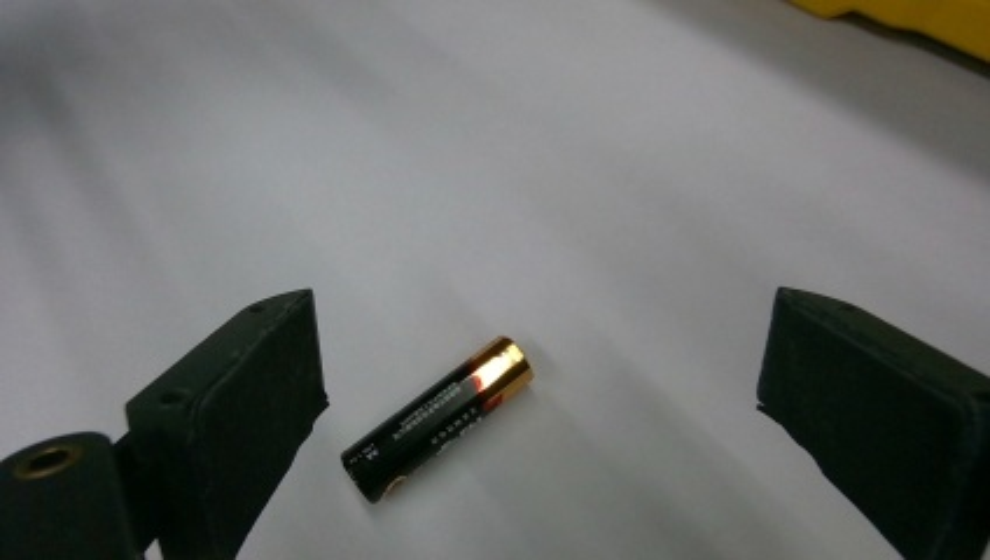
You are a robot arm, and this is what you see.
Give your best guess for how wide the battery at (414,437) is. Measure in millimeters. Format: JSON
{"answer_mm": 13}

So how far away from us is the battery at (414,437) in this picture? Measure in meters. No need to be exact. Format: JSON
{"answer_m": 0.12}

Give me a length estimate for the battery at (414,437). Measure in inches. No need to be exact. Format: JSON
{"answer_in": 2}

